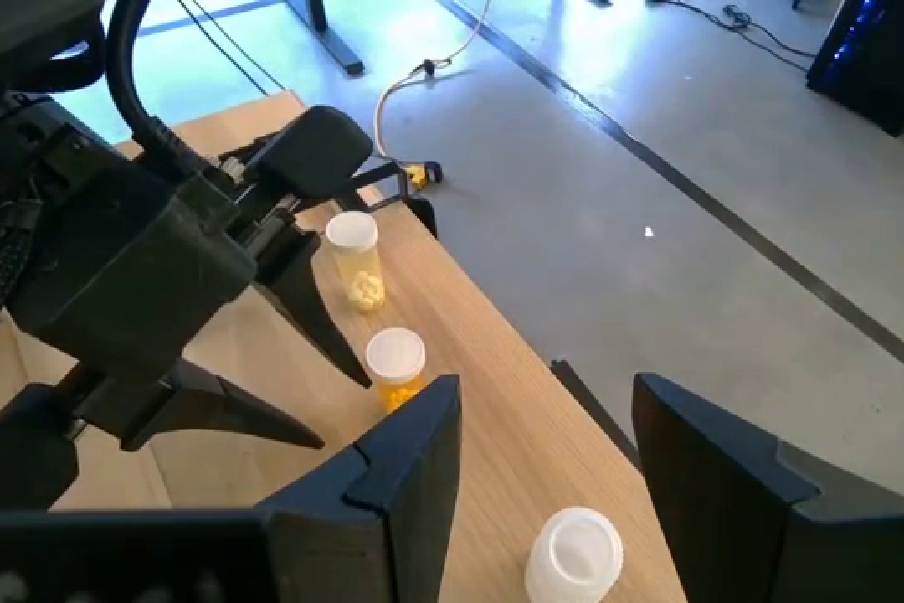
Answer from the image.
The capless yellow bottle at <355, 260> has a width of 2 centimeters.
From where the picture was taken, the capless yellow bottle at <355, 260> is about 29 centimeters away.
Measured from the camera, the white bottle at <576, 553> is 20 centimeters away.
